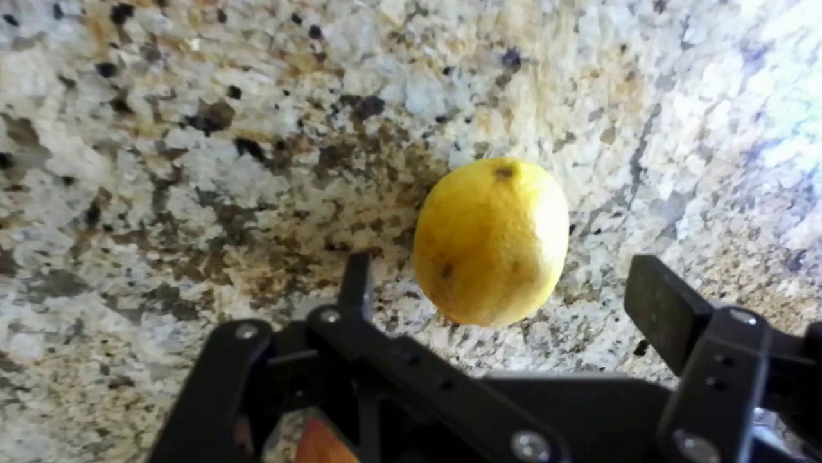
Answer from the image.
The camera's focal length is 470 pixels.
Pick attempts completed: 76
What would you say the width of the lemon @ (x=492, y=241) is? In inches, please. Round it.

2 in

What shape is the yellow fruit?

It is a rounded oval.

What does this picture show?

A yellow lemon sits on a speckled stone surface, with a black gripper reaching in from the bottom of the view.

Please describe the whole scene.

A yellow lemon with a few brownish marks rests on a stone surface speckled with white, grey, brown and black. Parts of a black mechanical gripper with metal screws fill the lower part of the view, and a bit of something orange-red shows at the bottom edge. Bright light falls on the upper right of the surface.

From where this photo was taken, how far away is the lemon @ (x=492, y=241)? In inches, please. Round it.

6 in

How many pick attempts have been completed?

76 pick attempts have been completed.

